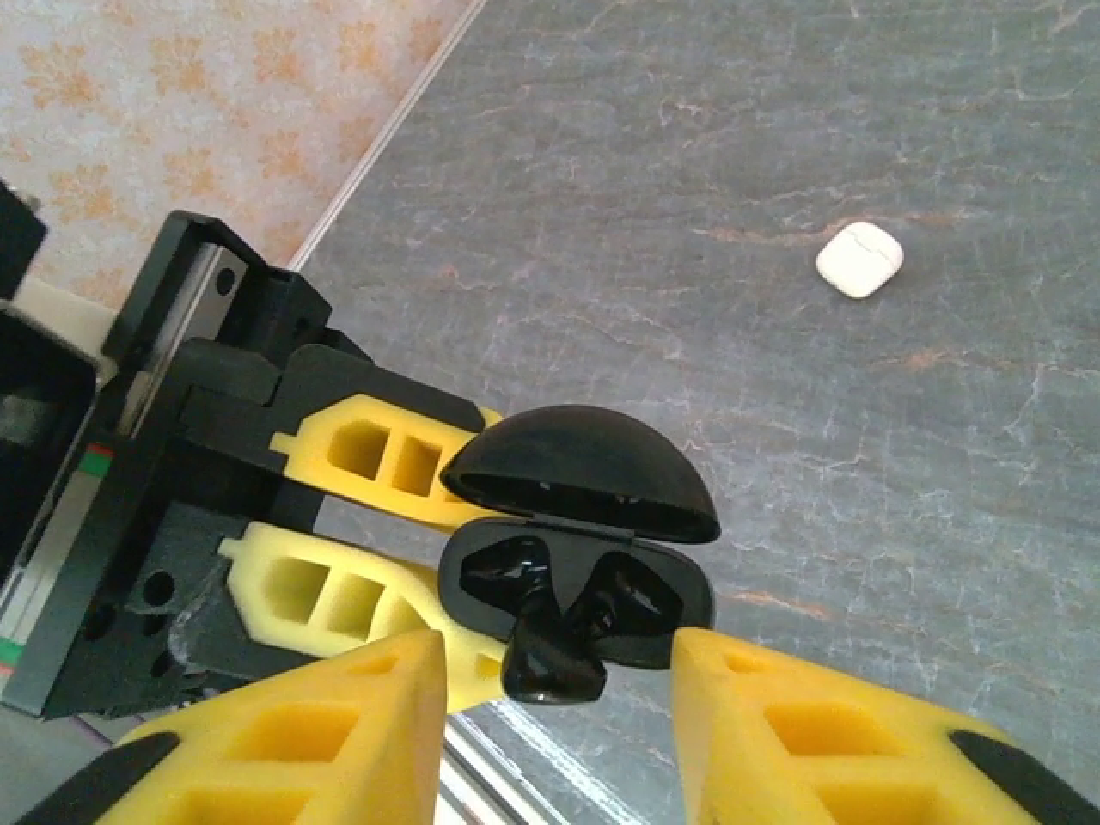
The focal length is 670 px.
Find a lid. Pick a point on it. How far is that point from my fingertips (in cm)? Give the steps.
Where the fingertips would meet: pixel (559, 659), depth ≈ 9.3 cm
Lid: pixel (593, 464), depth ≈ 10.6 cm
Ahead = object depth - fingertip depth = 10.6 - 9.3 = 1.3 cm
Right of the fingertips ≈ 0.5 cm
Down from the fingertips ≈ -2.6 cm
Distance = √(ahead² + right² + down²) = √(1.3² + 0.5² + (-2.6)²) = 2.9 cm
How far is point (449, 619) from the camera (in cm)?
12.1
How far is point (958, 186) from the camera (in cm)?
44.1
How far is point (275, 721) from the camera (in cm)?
7.0
